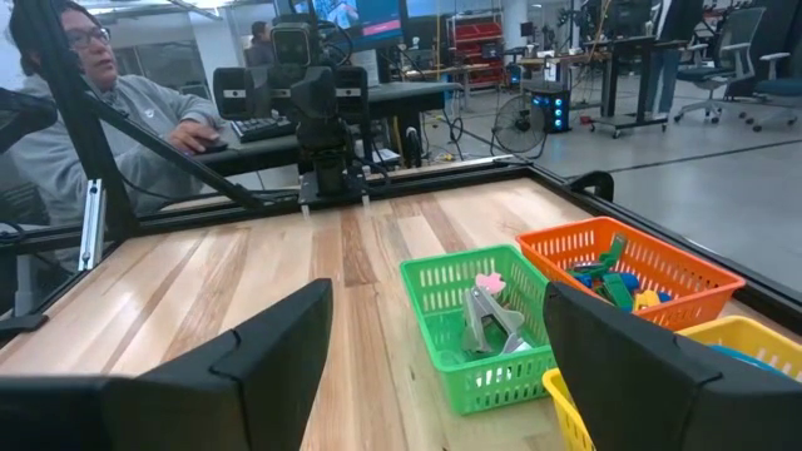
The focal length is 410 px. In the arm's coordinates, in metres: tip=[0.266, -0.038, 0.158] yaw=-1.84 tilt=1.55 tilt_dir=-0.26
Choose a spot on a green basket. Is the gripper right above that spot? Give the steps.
Green basket: pixel (489, 382)
Going straight down, the gripper lands: below the picture
Error right in the picture ≈ 0.033 m
Error up in the picture ≈ 0.123 m
Picture right, in the arm's axes = (cos(yaw), sin(yaw)) = (cos(-1.84), sin(-1.84)) = (-0.266, -0.964)
Picture up, in the arm's axes = (-sin(yaw), cos(yaw)) = (0.964, -0.266)
Move = error right × picture right + error up × picture up = 0.033 × (-0.266, -0.964) + 0.123 × (0.964, -0.266) = (0.110, -0.065) m
Target = tip + move = (0.266, -0.038) + (0.110, -0.065) = (0.376, -0.103) m
Length of the move = √(0.110² + (-0.065)²) = 0.128 m
Lined up (within 0.02 m)? 0.128 ≥ 0.02, so no
